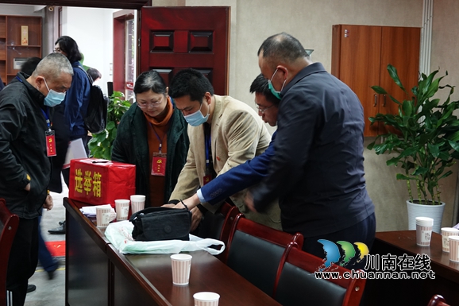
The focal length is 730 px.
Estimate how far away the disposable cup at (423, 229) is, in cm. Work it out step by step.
Edges: (424, 216), (424, 246)
Real size ≈ 12.9 cm
Size in pixels = 246 − 216 = 30 px
Depth = focal length × real size ÷ size in pixels = 730 × 12.9 ÷ 30 = 313.9 cm
